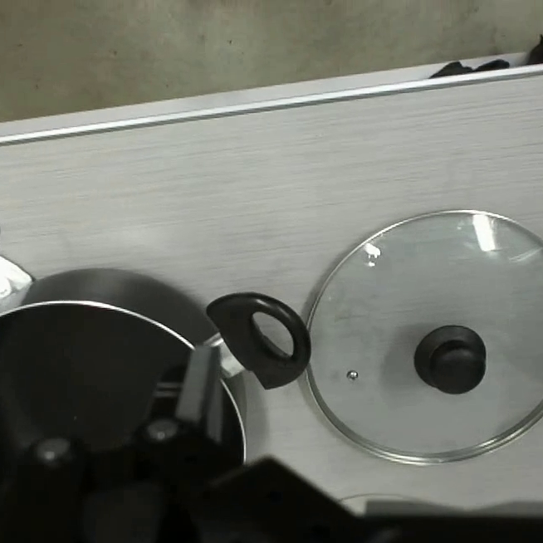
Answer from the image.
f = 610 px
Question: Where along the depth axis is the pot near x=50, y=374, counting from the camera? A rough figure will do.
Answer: 561 mm

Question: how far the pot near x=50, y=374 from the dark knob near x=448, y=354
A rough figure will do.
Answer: 357 mm

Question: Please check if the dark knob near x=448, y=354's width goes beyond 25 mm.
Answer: Yes

